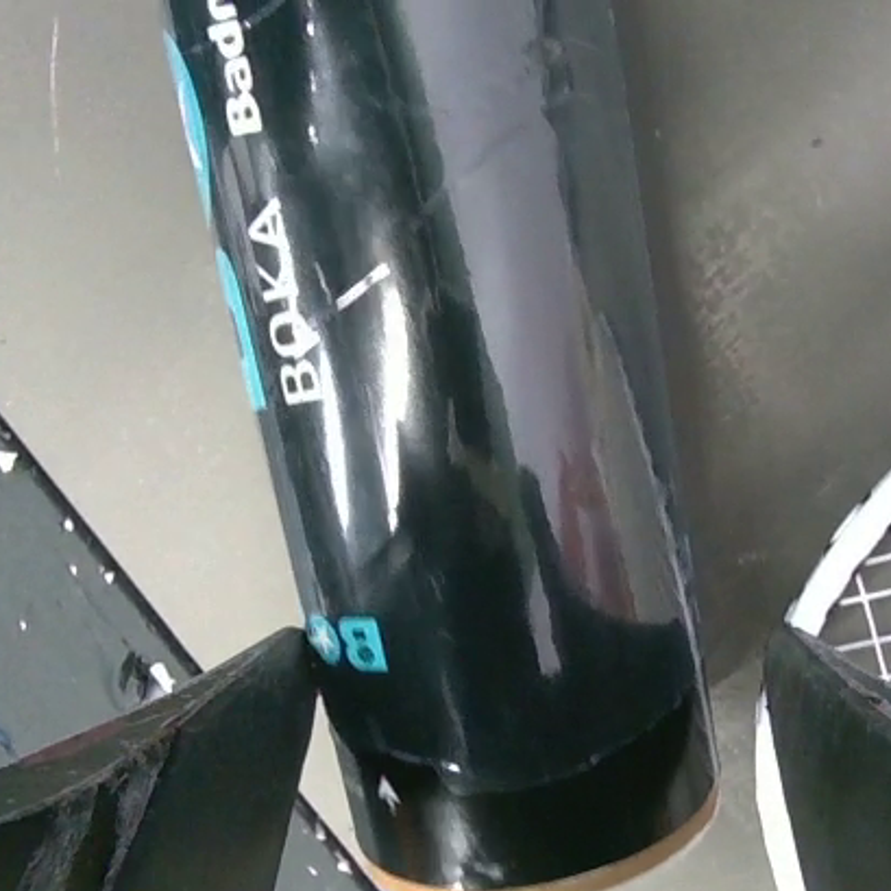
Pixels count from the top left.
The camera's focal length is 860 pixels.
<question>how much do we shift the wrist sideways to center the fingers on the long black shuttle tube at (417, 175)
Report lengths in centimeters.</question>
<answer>1.5 left</answer>
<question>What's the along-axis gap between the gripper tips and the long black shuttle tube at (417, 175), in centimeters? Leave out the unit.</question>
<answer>2.6</answer>
